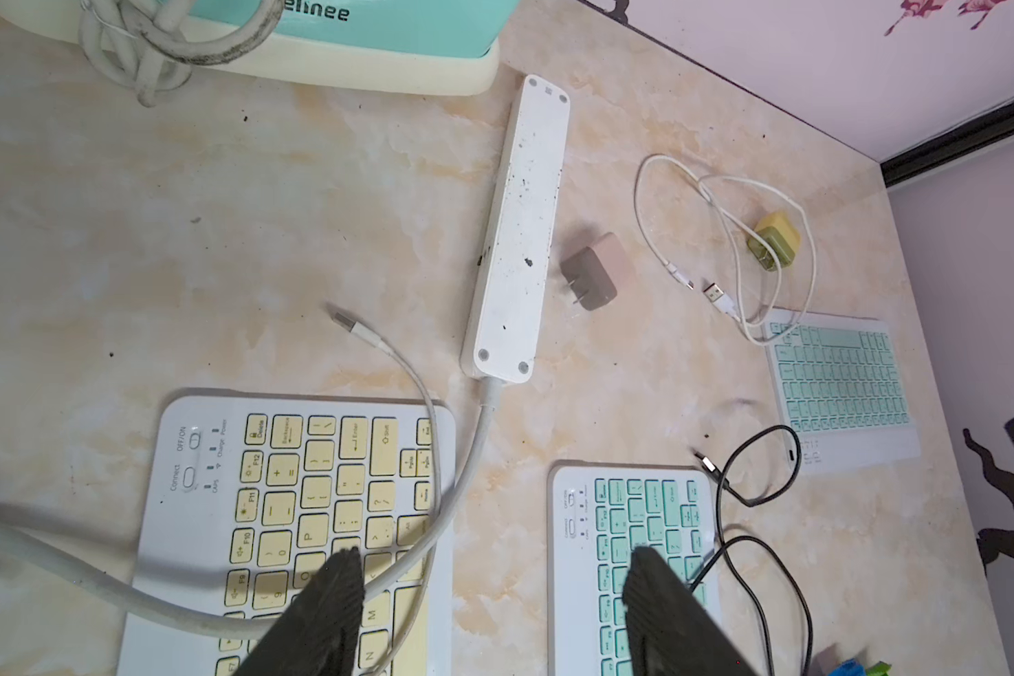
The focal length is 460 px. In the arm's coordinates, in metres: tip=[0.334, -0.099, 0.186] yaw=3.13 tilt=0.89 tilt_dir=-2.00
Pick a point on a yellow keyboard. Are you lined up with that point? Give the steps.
Yellow keyboard: at (307, 485)
Spot straight below the gripper: (341, 521)
Gap right in the picture ~ -0.018 m
Gap up in the picture ~ 0.017 m
Picture right, in the arm's axes = (cos(yaw), sin(yaw)) = (cos(3.13), sin(3.13)) = (-1.000, 0.012)
Picture up, in the arm's axes = (-sin(yaw), cos(yaw)) = (-0.012, -1.000)
Move = gap right * picture right + gap up * picture up = -0.018 * (-1.000, 0.012) + 0.017 * (-0.012, -1.000) = (0.018, -0.017) m
New position = tip + move = (0.334, -0.099) + (0.018, -0.017) = (0.352, -0.116) m
Distance to move = sqrt(0.018**2 + (-0.017)**2) = 0.025 m
Lined up (within 0.02 m)? 0.025 >= 0.02, so no
